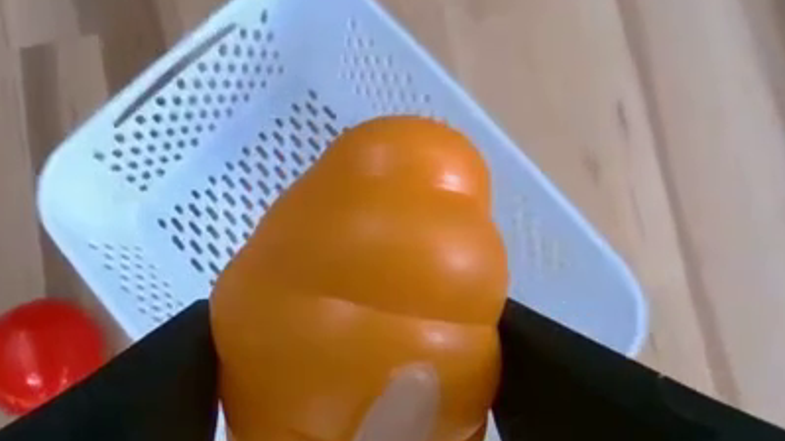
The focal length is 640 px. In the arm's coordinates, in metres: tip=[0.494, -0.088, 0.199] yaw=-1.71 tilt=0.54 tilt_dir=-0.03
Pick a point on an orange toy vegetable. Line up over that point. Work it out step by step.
Orange toy vegetable: at (362, 325)
Going straight down, the gripper lands at: (361, 323)
Gap right in the image ~ -0.001 m
Gap up in the image ~ 0.000 m
Image right, in the arm's axes = (cos(yaw), sin(yaw)) = (cos(-1.71), sin(-1.71)) = (-0.139, -0.990)
Image up, in the arm's axes = (-sin(yaw), cos(yaw)) = (0.990, -0.139)
Move = gap right * image right + gap up * image up = -0.001 * (-0.139, -0.990) + 0.000 * (0.990, -0.139) = (0.000, 0.001) m
New position = tip + move = (0.494, -0.088) + (0.000, 0.001) = (0.494, -0.087) m
Length of the move = sqrt(0.000**2 + 0.001**2) = 0.001 m
Lined up to begin with (within 0.02 m)? 0.001 < 0.02, so yes
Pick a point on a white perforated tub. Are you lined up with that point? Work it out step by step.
White perforated tub: at (246, 176)
Going straight down, the gripper lands at: (361, 323)
Gap right in the image ~ -0.050 m
Gap up in the image ~ 0.075 m
Image right, in the arm's axes = (cos(yaw), sin(yaw)) = (cos(-1.71), sin(-1.71)) = (-0.139, -0.990)
Image up, in the arm's axes = (-sin(yaw), cos(yaw)) = (0.990, -0.139)
Move = gap right * image right + gap up * image up = -0.050 * (-0.139, -0.990) + 0.075 * (0.990, -0.139) = (0.081, 0.039) m
New position = tip + move = (0.494, -0.088) + (0.081, 0.039) = (0.575, -0.049) m
Length of the move = sqrt(0.081**2 + 0.039**2) = 0.090 m
Lined up (within 0.02 m)? 0.090 >= 0.02, so no
